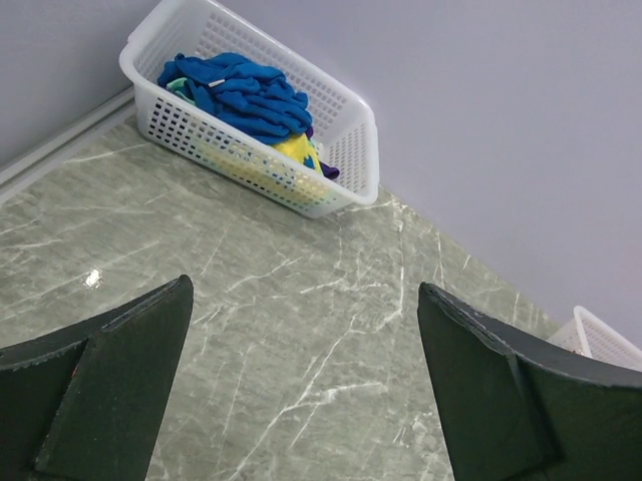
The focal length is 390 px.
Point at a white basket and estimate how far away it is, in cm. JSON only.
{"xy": [191, 27], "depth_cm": 56.9}
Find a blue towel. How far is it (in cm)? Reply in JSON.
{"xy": [255, 99], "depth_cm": 54.6}
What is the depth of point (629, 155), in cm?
61.8
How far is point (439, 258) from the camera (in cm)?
75.0
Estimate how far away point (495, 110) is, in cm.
63.1
